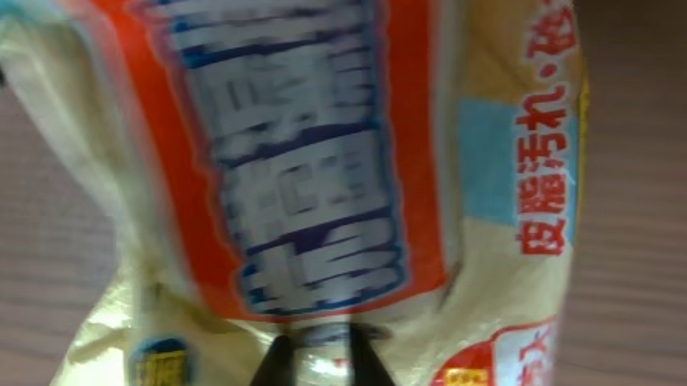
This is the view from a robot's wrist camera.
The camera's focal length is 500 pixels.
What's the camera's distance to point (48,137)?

12 cm

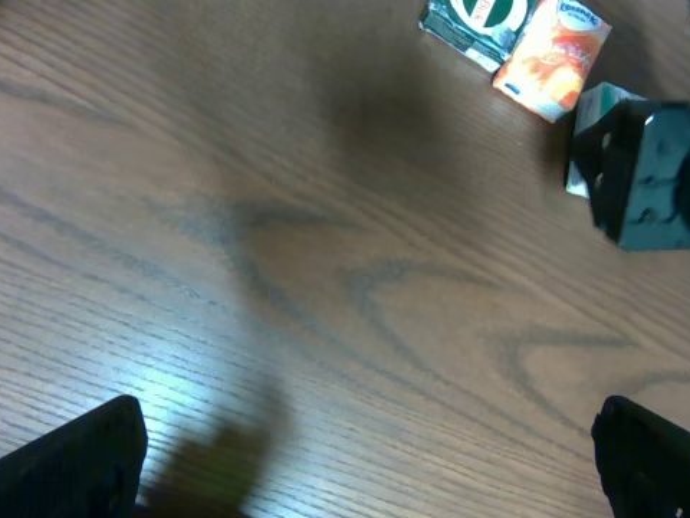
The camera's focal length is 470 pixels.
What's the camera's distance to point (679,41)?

35 cm

